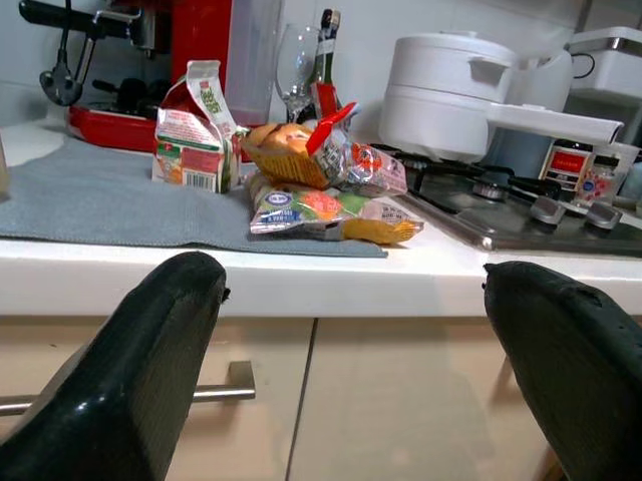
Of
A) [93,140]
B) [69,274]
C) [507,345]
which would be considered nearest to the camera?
[507,345]

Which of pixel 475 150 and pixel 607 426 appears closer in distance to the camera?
pixel 607 426

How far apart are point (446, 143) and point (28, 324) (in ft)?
1.804

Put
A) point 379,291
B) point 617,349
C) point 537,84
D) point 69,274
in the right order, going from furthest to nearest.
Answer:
1. point 537,84
2. point 379,291
3. point 69,274
4. point 617,349

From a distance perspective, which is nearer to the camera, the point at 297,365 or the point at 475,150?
the point at 297,365

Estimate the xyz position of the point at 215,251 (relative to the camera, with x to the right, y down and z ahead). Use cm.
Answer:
(-6.4, 1.0, 25.4)

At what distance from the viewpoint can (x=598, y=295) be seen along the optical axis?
73 millimetres

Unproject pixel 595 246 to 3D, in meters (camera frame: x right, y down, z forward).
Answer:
(0.272, 0.010, 0.390)

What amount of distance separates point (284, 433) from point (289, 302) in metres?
0.129

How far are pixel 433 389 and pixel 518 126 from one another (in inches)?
16.53

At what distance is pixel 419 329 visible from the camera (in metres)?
0.314

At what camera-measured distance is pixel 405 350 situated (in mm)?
318

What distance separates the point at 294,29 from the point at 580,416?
678mm

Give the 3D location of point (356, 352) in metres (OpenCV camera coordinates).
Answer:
(0.030, 0.089, 0.306)

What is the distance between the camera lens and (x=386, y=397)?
33.1cm

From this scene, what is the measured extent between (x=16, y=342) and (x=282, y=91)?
51.7 cm

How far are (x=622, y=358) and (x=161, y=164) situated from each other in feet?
1.218

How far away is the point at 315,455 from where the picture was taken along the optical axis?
33.4cm

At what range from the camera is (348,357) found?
306mm

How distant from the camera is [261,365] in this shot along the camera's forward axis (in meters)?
0.287

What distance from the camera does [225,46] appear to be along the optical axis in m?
0.509

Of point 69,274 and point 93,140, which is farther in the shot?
point 93,140

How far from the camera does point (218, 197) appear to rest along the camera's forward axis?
35.3 cm
